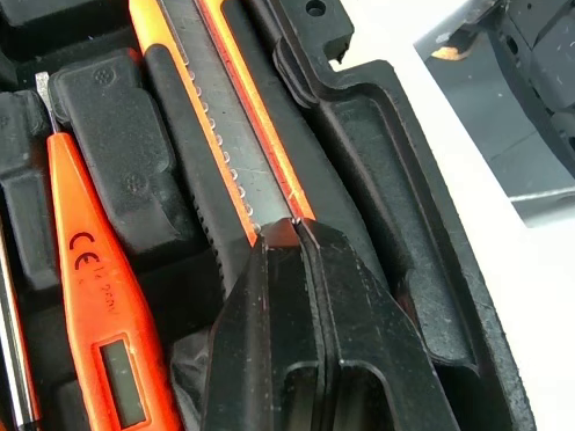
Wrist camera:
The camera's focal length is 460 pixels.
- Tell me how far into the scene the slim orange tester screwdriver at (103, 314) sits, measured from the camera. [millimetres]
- 95 millimetres
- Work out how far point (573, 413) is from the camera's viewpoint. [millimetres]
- 118 millimetres
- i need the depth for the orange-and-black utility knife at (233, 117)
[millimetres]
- 110 millimetres
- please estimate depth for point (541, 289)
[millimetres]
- 124 millimetres
